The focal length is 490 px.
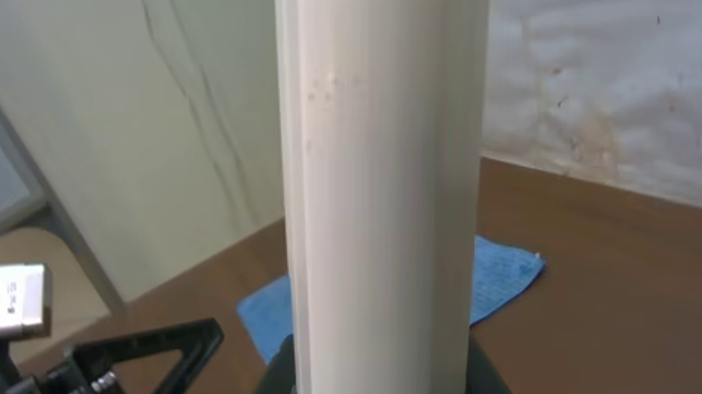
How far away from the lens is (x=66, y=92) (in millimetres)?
1539

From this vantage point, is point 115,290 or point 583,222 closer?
point 583,222

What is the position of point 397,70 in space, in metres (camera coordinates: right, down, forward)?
(0.005, -0.014, 0.054)

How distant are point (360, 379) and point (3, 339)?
30.8cm

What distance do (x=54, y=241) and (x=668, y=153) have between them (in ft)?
5.494

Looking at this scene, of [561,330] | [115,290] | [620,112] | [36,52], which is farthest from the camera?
[115,290]

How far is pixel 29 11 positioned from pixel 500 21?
140.6cm

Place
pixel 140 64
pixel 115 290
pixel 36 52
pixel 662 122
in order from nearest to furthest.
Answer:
pixel 662 122 < pixel 36 52 < pixel 140 64 < pixel 115 290

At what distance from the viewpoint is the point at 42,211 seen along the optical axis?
1.554 m

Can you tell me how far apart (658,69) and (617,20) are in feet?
0.236

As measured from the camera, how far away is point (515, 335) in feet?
1.555

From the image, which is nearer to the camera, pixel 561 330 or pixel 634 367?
pixel 634 367

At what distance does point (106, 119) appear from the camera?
1.612 m

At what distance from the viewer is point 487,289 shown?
0.543 m

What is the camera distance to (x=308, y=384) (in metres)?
0.069

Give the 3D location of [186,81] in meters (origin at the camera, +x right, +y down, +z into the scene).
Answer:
(-0.559, -0.398, 1.694)

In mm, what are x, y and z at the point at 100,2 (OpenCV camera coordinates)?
(-766, -599, 1522)

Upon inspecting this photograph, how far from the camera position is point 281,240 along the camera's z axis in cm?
83.9

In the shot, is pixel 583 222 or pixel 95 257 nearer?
pixel 583 222

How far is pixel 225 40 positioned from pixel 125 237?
765 millimetres

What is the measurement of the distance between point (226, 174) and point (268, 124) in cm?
24.5

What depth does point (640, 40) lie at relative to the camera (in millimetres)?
523

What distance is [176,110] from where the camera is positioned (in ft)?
5.593
